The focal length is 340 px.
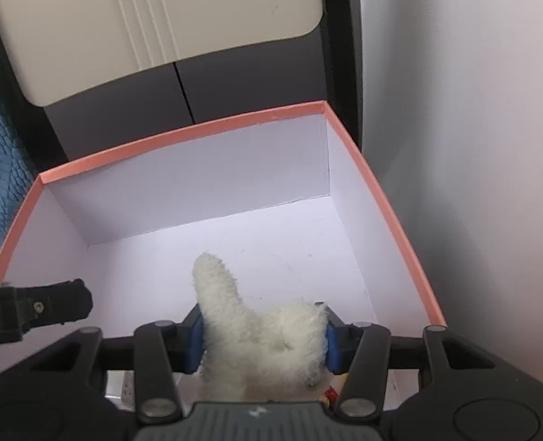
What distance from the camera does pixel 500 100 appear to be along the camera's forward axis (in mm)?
235

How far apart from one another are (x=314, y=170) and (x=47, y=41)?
29.5 centimetres

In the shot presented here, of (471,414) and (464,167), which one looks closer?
(471,414)

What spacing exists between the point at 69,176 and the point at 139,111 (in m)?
0.467

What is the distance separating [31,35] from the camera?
0.709 feet

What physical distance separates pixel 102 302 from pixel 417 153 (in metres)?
0.449

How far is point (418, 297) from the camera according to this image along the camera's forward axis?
0.154 meters

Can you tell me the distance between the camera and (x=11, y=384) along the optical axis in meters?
0.049

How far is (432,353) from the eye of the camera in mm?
73

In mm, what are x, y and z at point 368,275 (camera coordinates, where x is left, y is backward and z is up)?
(-77, -257, -43)

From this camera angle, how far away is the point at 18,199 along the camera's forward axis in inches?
13.26

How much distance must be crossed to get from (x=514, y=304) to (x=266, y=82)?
2.181 feet

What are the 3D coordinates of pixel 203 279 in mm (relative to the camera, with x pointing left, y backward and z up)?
(27, -133, -24)

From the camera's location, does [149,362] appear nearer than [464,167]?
Yes

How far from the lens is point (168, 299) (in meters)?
0.298

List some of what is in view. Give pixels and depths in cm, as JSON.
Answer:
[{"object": "fluffy white plush toy", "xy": [254, 325], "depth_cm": 11.7}]

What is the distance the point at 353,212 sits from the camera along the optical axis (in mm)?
273

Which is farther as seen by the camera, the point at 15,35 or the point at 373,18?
the point at 373,18
